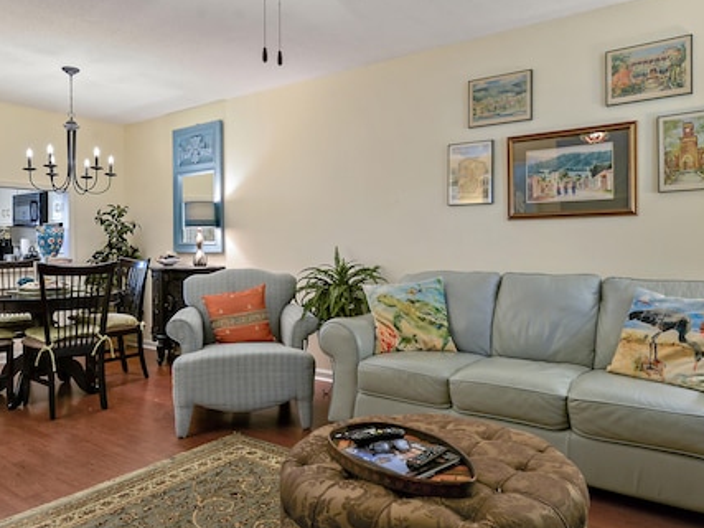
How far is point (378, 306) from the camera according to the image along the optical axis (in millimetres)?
3354

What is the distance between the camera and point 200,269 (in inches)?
194

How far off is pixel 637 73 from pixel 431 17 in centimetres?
125

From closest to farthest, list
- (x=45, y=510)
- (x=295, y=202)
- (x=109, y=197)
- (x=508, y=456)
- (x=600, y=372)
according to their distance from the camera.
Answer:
(x=508, y=456), (x=45, y=510), (x=600, y=372), (x=295, y=202), (x=109, y=197)

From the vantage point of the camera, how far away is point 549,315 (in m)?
3.12

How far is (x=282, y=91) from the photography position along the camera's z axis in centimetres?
479

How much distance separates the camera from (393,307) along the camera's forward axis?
3.32m

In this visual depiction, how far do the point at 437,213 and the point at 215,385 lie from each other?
197 centimetres

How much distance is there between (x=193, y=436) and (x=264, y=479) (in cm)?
80

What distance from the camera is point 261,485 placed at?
2484 millimetres

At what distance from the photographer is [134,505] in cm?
227

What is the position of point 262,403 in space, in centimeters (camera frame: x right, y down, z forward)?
(-54, 84, 324)

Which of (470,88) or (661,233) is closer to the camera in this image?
(661,233)

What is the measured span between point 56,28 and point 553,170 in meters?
3.31

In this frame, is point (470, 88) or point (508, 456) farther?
point (470, 88)

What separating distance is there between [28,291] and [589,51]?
4106 mm

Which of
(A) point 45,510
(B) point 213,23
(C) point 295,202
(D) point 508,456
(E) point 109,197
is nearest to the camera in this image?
(D) point 508,456

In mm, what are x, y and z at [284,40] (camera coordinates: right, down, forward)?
(-468, -1532, 3676)

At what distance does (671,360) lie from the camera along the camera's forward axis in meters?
2.51

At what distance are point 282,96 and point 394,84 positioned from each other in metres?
1.16

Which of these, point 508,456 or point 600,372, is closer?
point 508,456

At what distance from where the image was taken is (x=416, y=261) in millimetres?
4073

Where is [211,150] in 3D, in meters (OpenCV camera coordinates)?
(-1.40, -1.12, 5.29)
